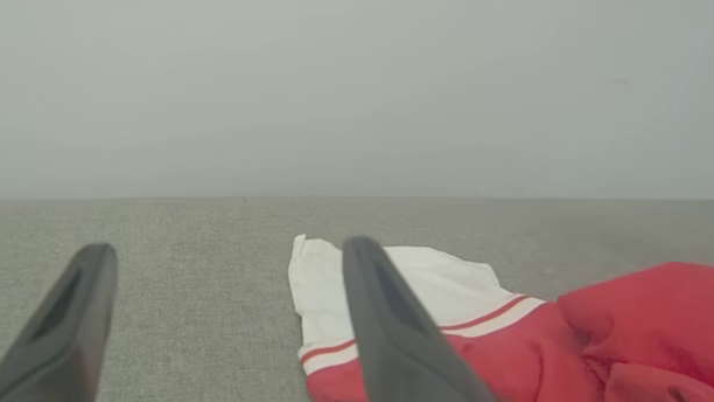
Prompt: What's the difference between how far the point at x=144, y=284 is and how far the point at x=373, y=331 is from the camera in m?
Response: ~0.256 m

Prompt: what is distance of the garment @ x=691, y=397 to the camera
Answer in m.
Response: ~0.230 m

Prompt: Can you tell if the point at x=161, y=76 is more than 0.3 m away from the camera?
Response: yep

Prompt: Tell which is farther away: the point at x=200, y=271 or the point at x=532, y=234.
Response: the point at x=532, y=234

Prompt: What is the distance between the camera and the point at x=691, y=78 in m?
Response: ~0.767 m

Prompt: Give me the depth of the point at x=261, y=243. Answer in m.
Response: ~0.409 m

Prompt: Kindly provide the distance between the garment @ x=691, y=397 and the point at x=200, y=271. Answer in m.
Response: ~0.266 m

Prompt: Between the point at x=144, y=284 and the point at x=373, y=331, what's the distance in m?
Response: ~0.292 m

